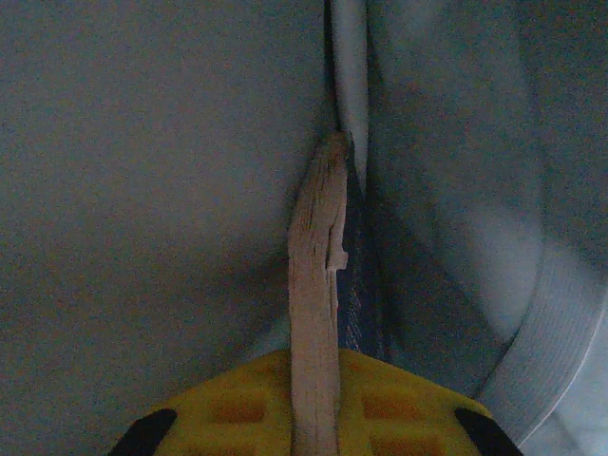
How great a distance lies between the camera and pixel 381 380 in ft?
0.24

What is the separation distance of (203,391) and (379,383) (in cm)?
3.3

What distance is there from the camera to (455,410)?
6.2 centimetres

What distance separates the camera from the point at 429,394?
2.69 inches

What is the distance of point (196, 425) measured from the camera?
0.06 m

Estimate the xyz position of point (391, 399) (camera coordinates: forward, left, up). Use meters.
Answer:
(0.070, -0.017, -0.032)

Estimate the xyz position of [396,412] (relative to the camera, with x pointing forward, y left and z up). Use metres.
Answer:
(0.071, -0.018, -0.034)

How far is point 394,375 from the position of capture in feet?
0.24

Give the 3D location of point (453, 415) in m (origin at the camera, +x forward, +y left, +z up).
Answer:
(0.061, -0.025, -0.030)

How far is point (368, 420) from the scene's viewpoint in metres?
0.06

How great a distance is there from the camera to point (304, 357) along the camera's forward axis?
0.216 feet

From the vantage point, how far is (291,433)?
0.199 ft

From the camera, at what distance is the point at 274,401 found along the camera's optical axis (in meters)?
0.07
